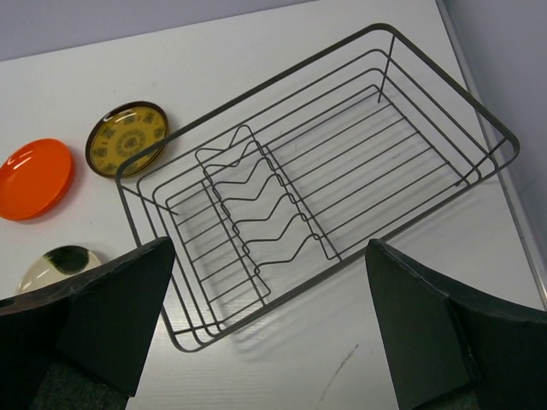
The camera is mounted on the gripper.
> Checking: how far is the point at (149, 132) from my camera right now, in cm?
56.9 centimetres
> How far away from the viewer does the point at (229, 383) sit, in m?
0.400 metres
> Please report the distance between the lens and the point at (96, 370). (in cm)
8.8 centimetres
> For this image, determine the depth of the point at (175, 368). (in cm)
41.7 centimetres
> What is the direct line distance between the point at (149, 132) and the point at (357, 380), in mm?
486 millimetres
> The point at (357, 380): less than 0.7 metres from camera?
yes
